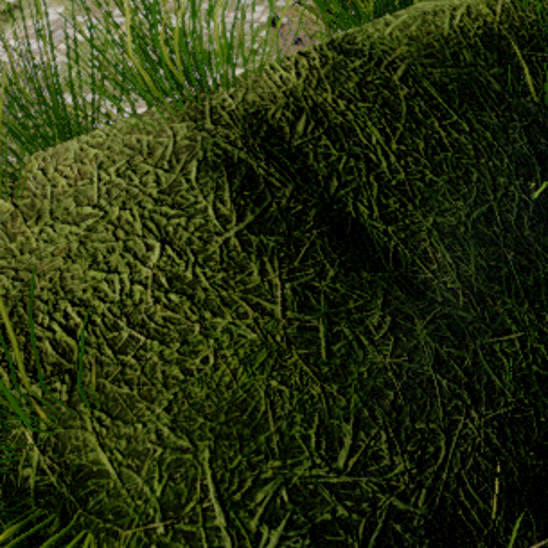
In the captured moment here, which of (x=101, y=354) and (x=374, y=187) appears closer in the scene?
(x=101, y=354)

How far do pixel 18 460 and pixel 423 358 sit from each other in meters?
1.16

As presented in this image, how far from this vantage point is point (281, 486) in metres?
1.42

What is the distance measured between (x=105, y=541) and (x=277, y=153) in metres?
1.30

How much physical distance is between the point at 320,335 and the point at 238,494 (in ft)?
1.68

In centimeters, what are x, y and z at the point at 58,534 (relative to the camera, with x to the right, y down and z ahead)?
(-51, 63, 137)

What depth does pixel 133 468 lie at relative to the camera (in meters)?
1.44

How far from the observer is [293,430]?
1507 millimetres

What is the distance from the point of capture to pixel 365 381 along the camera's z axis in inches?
63.5

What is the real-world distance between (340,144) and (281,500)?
4.08 ft

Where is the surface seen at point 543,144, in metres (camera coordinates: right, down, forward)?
(1.14, -0.53, 2.40)

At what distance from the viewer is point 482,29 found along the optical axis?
254 cm

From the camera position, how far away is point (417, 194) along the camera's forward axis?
203 cm

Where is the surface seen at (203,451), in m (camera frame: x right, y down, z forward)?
(-0.18, 0.46, 1.46)

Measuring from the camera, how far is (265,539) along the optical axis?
4.44 feet

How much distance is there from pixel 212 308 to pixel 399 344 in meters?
0.57

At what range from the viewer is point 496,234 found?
2.06 m

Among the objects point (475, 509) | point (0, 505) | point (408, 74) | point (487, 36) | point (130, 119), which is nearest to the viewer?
point (0, 505)

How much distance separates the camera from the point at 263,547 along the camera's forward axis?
1344 millimetres

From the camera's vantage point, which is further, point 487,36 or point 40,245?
point 487,36

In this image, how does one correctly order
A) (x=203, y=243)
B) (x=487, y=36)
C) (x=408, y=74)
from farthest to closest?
(x=487, y=36) > (x=408, y=74) > (x=203, y=243)

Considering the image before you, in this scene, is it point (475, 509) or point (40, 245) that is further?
point (40, 245)

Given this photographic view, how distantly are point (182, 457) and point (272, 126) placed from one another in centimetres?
118
